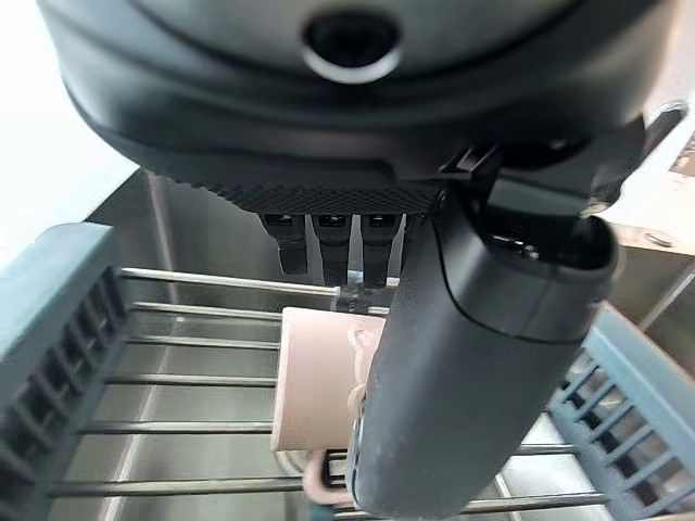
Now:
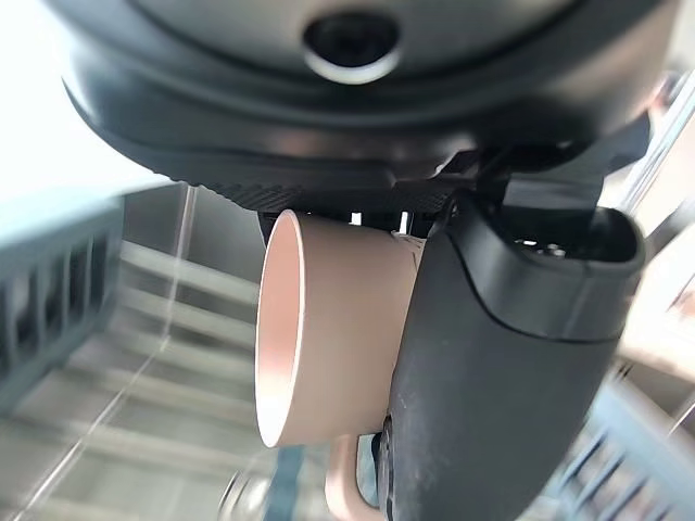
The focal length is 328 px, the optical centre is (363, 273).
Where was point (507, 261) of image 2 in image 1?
moved
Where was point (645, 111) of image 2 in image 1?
on the gripper
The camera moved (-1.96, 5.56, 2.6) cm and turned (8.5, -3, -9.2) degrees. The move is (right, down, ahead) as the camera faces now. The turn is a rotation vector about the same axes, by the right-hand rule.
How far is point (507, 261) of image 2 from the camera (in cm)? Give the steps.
In image 1: it moved, so can't triangulate
Estimated depth ≈ 5.5 cm
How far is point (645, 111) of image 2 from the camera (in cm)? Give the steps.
In image 1: it moves with the camera, so can't triangulate
Estimated depth ≈ 4.8 cm
